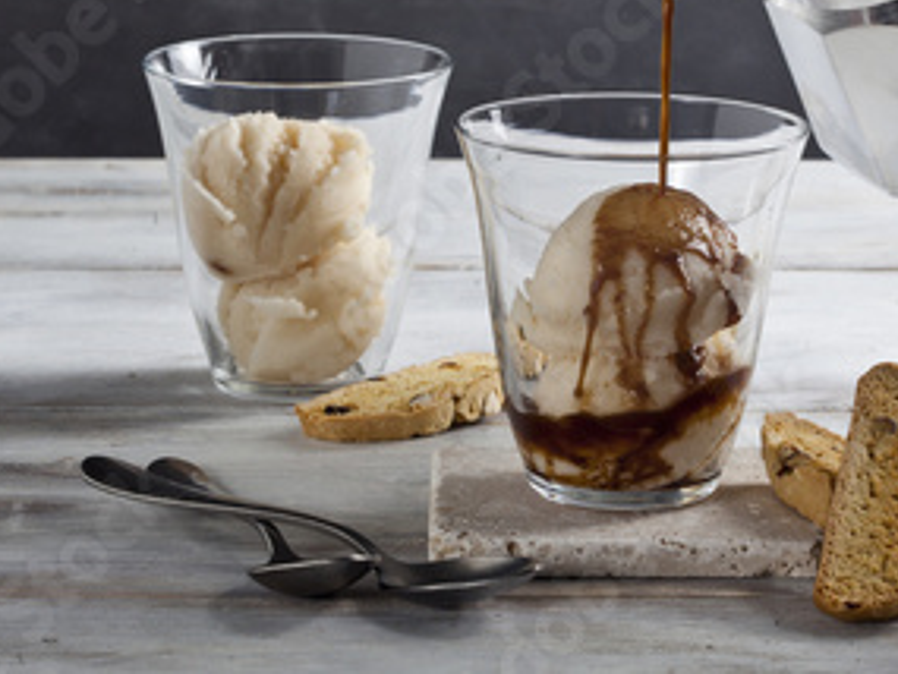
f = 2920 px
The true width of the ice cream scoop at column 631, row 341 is 5.9 cm.
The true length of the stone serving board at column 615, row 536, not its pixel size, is 9.1 cm.
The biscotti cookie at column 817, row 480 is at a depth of 69.4 cm.
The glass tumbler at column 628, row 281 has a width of 6.8 cm.
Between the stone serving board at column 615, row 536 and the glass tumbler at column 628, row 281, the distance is 6.1 cm.
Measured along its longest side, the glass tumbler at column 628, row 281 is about 10.0 cm.
